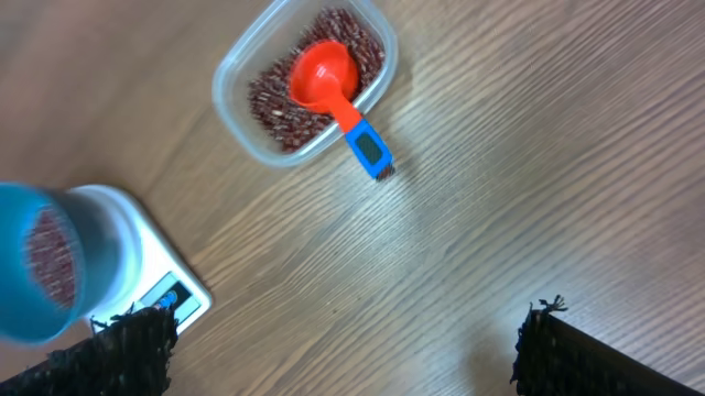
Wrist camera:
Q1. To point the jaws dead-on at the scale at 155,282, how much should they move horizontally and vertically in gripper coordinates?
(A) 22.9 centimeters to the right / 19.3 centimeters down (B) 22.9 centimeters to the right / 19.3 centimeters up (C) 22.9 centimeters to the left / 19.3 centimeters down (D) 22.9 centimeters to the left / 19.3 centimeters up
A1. C

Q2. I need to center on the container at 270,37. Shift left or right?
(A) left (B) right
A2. A

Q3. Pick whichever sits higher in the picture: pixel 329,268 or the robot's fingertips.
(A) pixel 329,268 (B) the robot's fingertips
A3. A

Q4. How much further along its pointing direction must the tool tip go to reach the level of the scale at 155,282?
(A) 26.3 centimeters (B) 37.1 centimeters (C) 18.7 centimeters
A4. A

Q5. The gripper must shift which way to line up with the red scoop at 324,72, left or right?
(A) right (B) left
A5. B

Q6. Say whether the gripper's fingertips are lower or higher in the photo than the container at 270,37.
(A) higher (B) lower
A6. B

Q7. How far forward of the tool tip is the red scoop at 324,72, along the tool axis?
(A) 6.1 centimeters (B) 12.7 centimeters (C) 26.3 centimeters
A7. C

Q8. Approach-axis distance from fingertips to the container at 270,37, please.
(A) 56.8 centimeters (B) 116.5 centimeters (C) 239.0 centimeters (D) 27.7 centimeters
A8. D

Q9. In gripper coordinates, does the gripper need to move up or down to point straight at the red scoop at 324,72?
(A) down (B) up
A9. B

